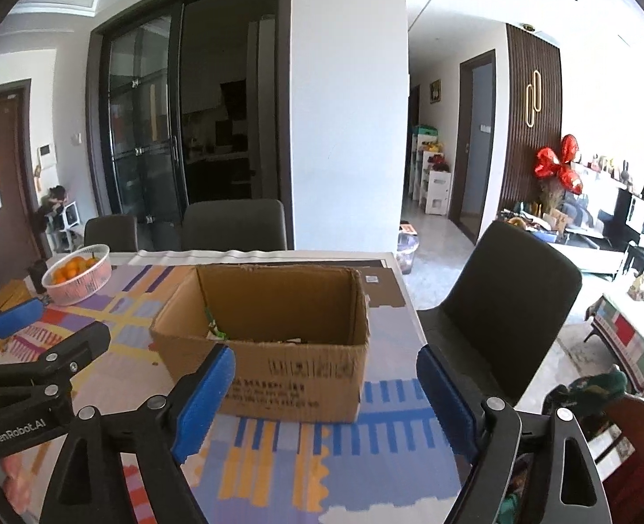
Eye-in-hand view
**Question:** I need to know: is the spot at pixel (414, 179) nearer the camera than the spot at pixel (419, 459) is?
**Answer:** No.

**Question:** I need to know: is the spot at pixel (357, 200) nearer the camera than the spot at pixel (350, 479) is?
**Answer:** No.

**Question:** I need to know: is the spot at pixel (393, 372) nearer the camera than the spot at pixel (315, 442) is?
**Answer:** No.

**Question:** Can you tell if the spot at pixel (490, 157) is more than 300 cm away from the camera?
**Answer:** No.

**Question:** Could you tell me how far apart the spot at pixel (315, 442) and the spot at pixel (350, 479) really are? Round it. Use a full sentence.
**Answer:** Measured in 3D, the distance from the spot at pixel (315, 442) to the spot at pixel (350, 479) is 7 cm.

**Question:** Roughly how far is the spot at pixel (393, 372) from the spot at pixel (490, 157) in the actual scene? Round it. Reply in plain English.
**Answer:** Straight-line distance, the spot at pixel (393, 372) to the spot at pixel (490, 157): 263 cm.

